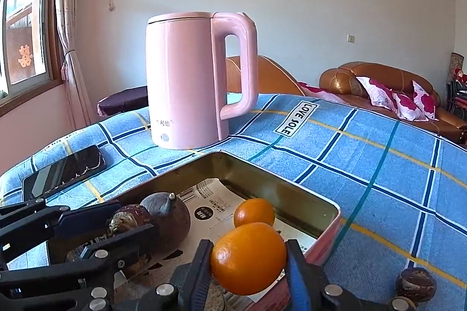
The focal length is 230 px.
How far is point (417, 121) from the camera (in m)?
1.824
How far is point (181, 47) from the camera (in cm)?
27.3
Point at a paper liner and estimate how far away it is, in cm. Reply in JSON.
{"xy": [207, 208], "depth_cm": 23.4}
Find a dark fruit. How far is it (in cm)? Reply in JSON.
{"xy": [416, 284], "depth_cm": 12.4}
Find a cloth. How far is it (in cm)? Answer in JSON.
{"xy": [413, 172], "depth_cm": 25.1}
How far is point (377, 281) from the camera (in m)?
0.155
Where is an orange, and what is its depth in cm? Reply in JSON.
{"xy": [248, 258], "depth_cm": 10.0}
